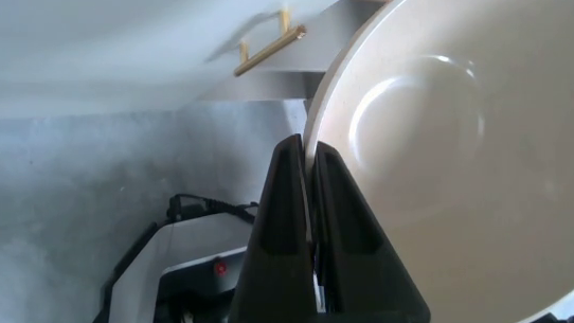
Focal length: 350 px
Operator: Roughly how far is the deep bowl at (473, 154) from the spot at pixel (546, 189) in the actual scene in centimeters? No need to be exact.
Robot: roughly 4 cm
Operator: I want to know how far the deep bowl at (473, 154) is from the camera. [centimeters] No need to be exact.
Robot: roughly 19 cm
Operator: If I drew a straight line from the spot at pixel (172, 184) to the spot at pixel (52, 150), how long would it be in centimeters? No need to be exact.
Robot: roughly 29 cm
Operator: Find the depth of the spot at pixel (265, 124). [centimeters] No need to be exact.
Robot: roughly 108 cm
